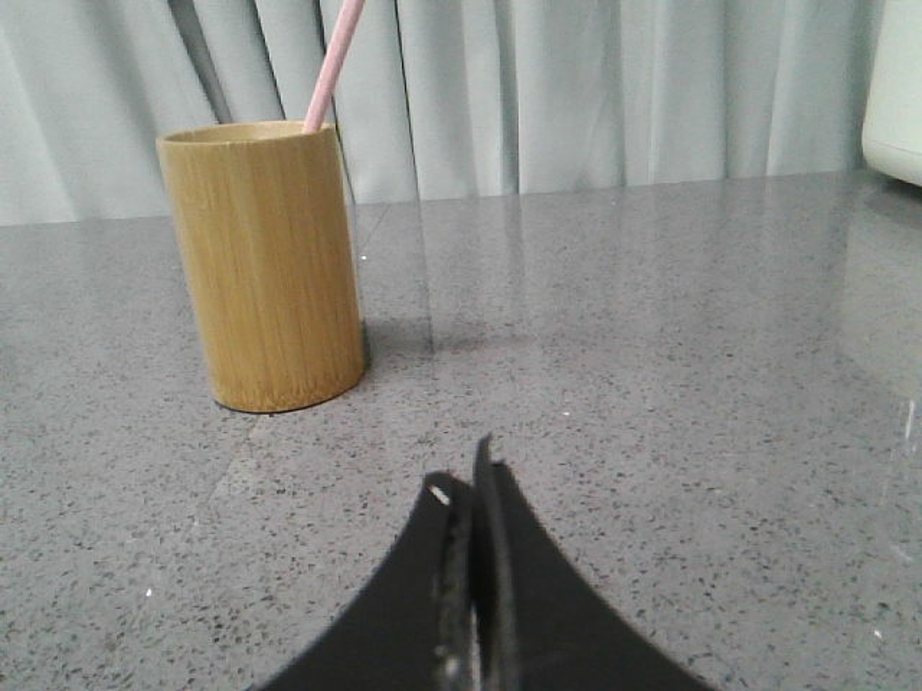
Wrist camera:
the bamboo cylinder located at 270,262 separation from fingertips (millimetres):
231
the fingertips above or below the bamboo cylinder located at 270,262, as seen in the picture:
below
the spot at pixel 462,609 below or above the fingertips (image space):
below
